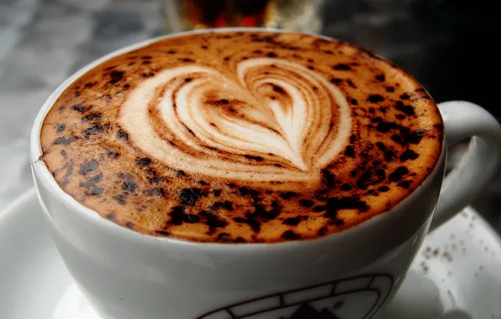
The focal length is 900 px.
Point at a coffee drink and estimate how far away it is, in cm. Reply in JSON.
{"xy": [242, 138], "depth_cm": 21.5}
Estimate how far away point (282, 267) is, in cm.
18.6
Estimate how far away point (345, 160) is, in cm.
20.8
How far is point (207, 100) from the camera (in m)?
0.229
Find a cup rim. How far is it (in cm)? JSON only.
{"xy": [127, 232], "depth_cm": 18.7}
